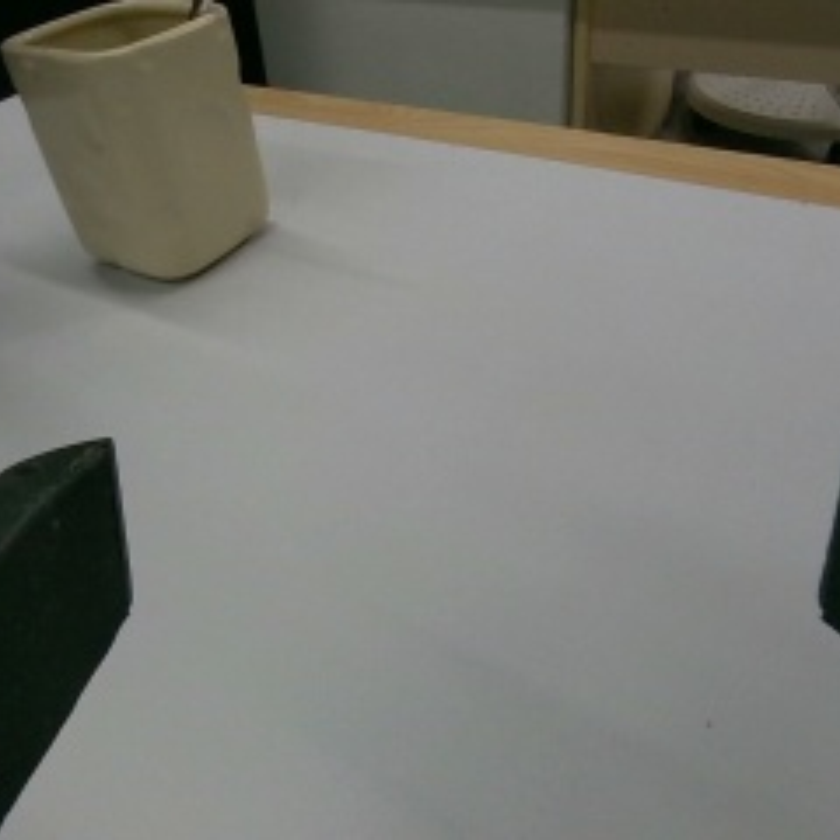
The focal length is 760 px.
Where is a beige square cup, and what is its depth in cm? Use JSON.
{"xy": [124, 71], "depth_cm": 30.0}
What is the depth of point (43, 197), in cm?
46.5
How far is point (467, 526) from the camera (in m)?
0.238
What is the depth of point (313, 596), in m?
0.224
